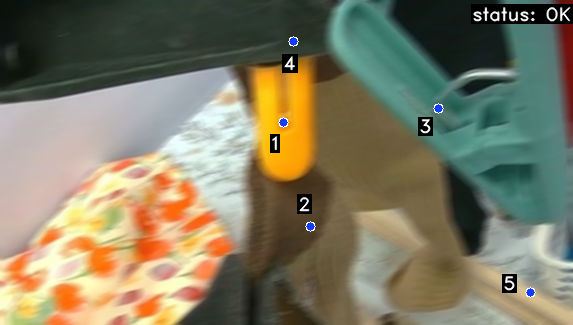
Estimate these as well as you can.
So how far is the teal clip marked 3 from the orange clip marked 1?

4.7 cm

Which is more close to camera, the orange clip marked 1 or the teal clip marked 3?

the teal clip

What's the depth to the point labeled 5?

46.6 cm

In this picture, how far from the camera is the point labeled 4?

13.6 cm

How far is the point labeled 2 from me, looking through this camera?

15.7 cm

